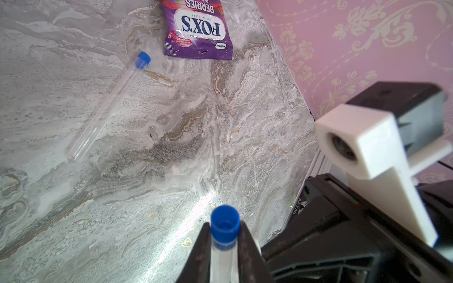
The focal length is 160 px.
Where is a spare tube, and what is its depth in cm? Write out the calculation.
Pixel: (110, 103)
Endpoints: (70, 159), (145, 52)
Size in pixels = sqrt((145 - 70)^2 + (159 - 52)^2) = 131 px
Physical size ≈ 16.0 cm
Distance from the camera = focal length * physical size / size in pixels = 160 * 16.0 / 131 = 19.5 cm
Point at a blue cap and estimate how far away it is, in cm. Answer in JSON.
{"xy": [225, 221], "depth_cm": 8.7}
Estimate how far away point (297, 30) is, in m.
0.443
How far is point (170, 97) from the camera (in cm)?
25.7
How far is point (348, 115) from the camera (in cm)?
8.7
